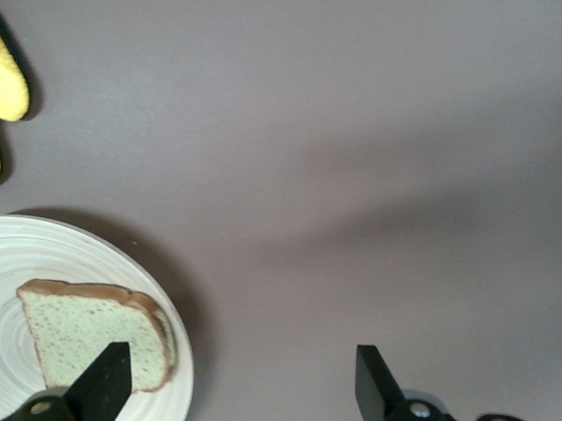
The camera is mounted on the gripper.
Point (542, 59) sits 314 millimeters from the camera.
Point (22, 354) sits 384 millimeters from the camera.
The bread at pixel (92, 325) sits 341 millimeters from the camera.
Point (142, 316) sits 327 millimeters from the camera.
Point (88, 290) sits 341 millimeters from the camera.
